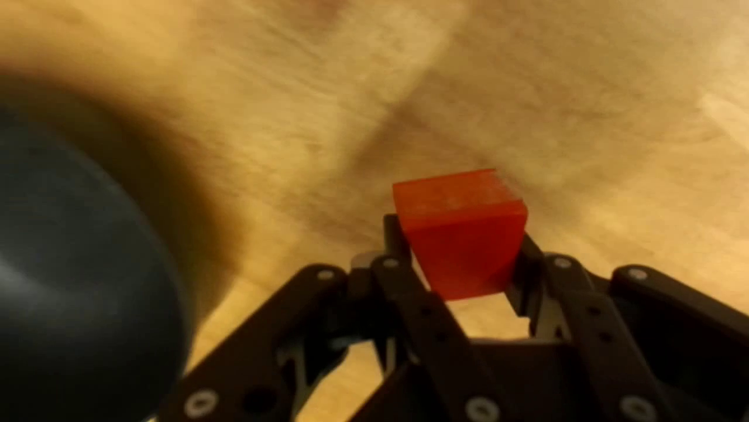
What would you say the width of the orange block located at (462, 226) is? Use inches. Answer in a sentence.
To grasp the orange block located at (462, 226), the gripper must open about 1.5in.
